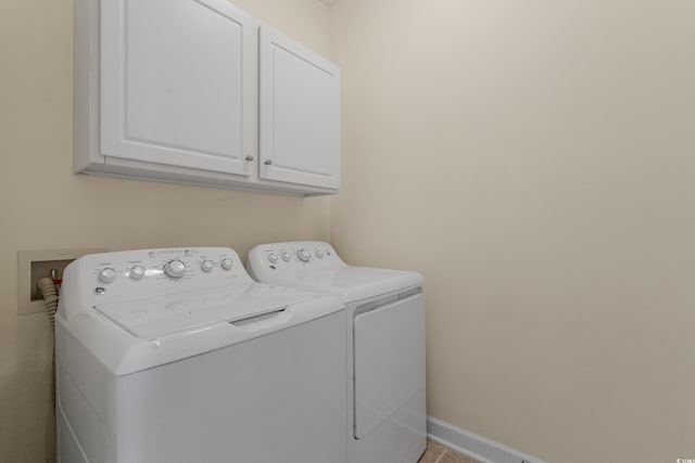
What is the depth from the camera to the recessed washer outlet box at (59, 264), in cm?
105.1
